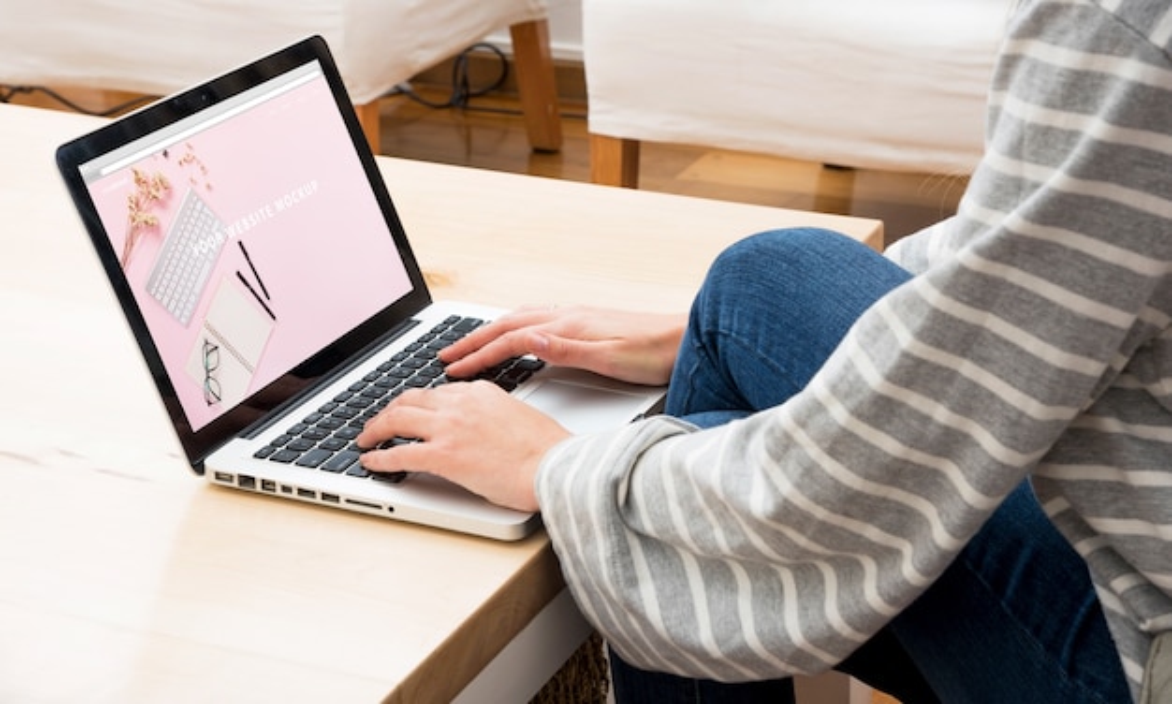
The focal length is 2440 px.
object length the laptop: 1.2 ft
the laptop near (287,291) / the laptop keyboard near (373,397) distance: 0.3 ft
the laptop screen - width: 0.8 ft
